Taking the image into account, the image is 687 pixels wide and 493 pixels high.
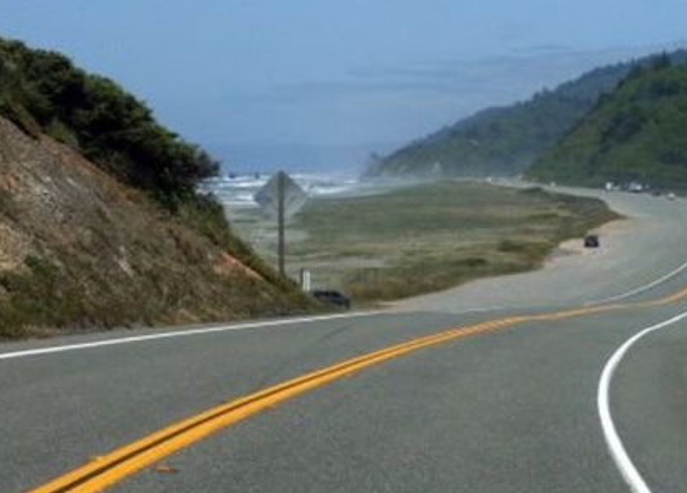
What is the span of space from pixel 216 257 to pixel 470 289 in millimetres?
45064

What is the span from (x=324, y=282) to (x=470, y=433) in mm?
67260

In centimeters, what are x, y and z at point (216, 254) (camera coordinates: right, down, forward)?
(-323, 19, 3633)

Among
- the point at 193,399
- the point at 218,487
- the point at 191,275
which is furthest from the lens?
the point at 191,275

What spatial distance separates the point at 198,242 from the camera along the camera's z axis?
1402 inches

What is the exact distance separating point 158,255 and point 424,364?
521 inches

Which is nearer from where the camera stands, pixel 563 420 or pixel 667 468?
pixel 667 468

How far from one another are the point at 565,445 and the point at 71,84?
86.8 ft

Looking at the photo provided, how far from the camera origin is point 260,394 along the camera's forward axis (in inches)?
556

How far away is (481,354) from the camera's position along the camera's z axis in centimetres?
2133

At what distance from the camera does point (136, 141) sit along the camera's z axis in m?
37.1

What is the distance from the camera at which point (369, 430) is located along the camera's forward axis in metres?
12.1

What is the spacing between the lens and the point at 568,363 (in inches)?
836

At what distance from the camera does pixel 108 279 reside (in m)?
26.6

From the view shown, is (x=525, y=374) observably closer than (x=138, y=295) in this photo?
Yes

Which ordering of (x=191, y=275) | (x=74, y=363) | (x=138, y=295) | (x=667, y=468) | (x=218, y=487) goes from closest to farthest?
(x=218, y=487)
(x=667, y=468)
(x=74, y=363)
(x=138, y=295)
(x=191, y=275)

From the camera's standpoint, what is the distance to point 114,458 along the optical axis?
9.87 metres

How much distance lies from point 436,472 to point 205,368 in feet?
22.1

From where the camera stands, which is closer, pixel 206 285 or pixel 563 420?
pixel 563 420

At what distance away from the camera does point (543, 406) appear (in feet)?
48.6

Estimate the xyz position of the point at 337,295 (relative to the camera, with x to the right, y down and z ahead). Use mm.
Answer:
(-226, 1898, 54683)

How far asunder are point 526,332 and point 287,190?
20497 millimetres

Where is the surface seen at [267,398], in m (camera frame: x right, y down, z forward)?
(-0.74, 1.48, 13.85)
